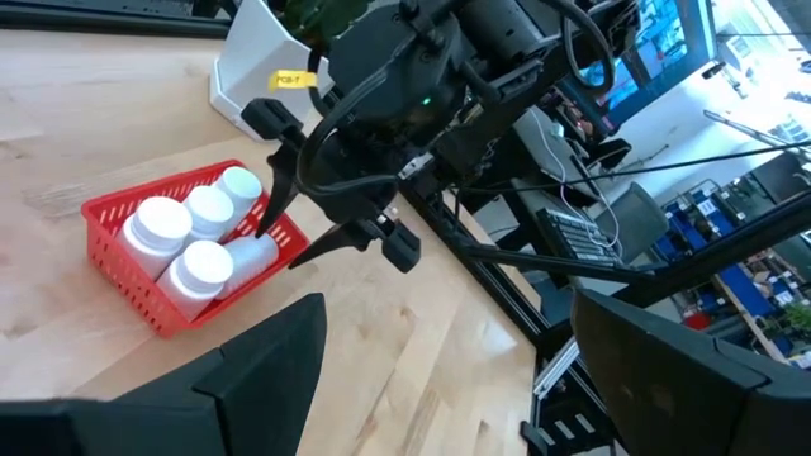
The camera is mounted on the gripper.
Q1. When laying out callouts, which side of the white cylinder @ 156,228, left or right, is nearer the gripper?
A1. right

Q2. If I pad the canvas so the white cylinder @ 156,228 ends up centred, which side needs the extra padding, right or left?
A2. left

